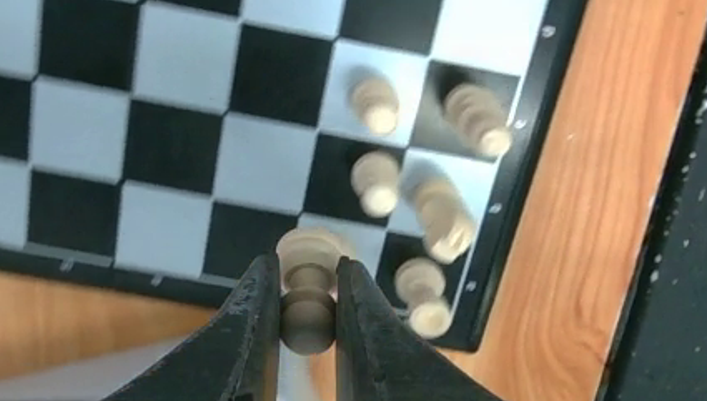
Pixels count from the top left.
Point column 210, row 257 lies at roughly 10.3 in from the camera.
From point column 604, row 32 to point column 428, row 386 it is 8.1 in.
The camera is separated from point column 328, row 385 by 12.0 in.
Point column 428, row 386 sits 3.3 in from the camera.
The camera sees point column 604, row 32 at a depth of 10.1 in.
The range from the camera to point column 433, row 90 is 9.6 in.
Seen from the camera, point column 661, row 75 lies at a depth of 10.4 in.
